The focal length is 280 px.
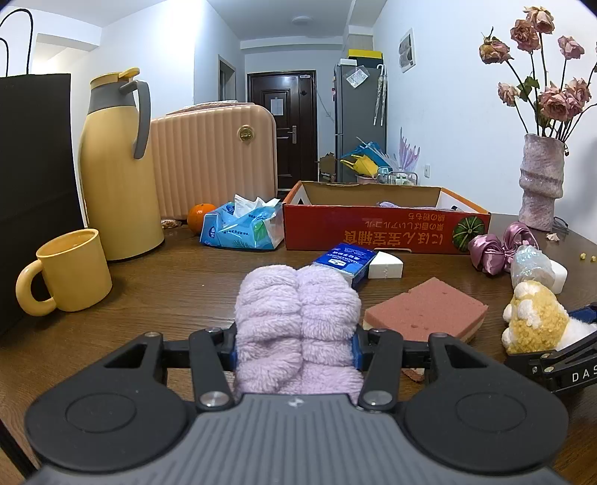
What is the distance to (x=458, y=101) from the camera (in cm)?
120.1

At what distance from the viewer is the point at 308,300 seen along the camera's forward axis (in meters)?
0.12

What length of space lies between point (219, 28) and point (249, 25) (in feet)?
1.90

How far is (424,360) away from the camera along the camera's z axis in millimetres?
91

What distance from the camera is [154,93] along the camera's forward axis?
2257 millimetres

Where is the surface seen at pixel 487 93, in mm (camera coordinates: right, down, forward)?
(876, -718, 916)

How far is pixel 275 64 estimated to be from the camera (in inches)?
154.22

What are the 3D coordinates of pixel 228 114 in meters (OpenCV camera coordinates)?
(-0.130, -0.253, 0.470)

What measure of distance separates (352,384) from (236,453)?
0.07 m

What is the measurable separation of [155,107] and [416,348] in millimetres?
3060

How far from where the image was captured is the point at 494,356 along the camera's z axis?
0.608 feet

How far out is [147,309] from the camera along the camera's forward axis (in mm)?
270

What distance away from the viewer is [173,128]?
1.562ft

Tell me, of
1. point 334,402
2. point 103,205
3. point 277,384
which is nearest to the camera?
point 334,402

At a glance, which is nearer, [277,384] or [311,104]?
[277,384]

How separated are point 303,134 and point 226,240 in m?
4.46

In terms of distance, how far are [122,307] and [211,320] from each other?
0.12 meters

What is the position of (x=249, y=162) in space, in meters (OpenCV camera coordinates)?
(-0.090, -0.163, 0.505)

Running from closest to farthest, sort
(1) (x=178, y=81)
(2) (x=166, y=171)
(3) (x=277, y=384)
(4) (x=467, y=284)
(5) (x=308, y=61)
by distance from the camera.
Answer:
1. (3) (x=277, y=384)
2. (4) (x=467, y=284)
3. (2) (x=166, y=171)
4. (1) (x=178, y=81)
5. (5) (x=308, y=61)

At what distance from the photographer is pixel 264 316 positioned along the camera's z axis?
0.11 m

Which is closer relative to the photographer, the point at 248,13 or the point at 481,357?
the point at 481,357

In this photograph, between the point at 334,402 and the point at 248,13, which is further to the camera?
the point at 248,13

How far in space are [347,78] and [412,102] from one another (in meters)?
1.02
